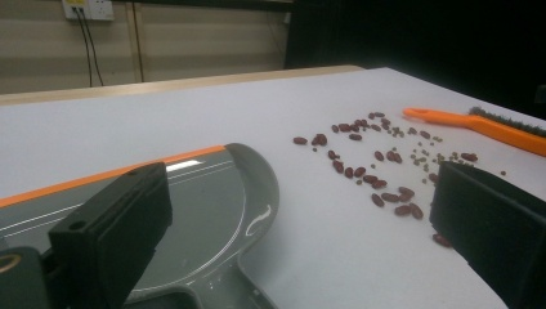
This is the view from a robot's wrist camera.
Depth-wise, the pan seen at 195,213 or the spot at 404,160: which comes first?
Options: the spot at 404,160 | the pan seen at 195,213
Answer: the pan seen at 195,213
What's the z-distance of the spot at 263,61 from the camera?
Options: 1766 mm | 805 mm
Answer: 1766 mm
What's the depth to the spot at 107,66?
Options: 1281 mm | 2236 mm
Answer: 1281 mm
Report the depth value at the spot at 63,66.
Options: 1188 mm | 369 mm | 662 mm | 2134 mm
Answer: 1188 mm
